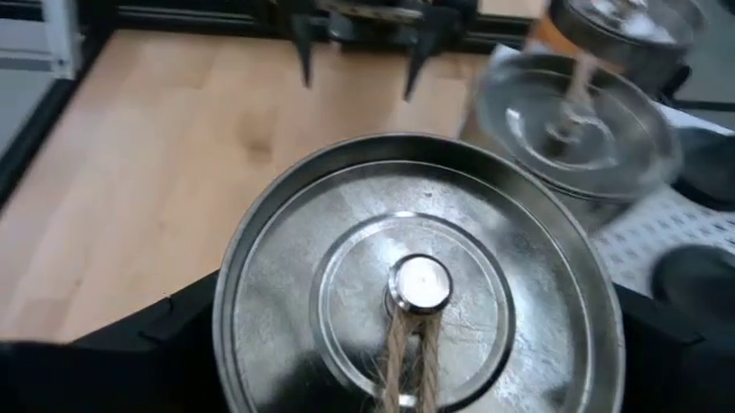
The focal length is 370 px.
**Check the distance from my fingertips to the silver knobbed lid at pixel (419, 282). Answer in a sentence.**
It's 34 mm.

